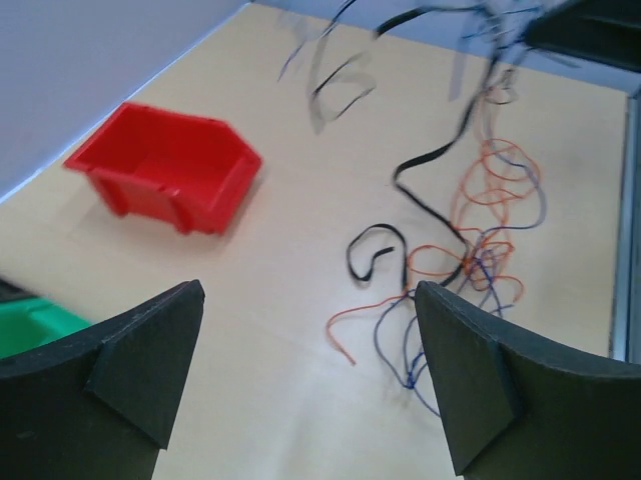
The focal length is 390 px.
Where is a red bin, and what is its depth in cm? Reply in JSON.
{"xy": [178, 169], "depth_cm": 51.8}
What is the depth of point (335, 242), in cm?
45.3
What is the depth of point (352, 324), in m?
0.396
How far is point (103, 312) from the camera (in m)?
0.404
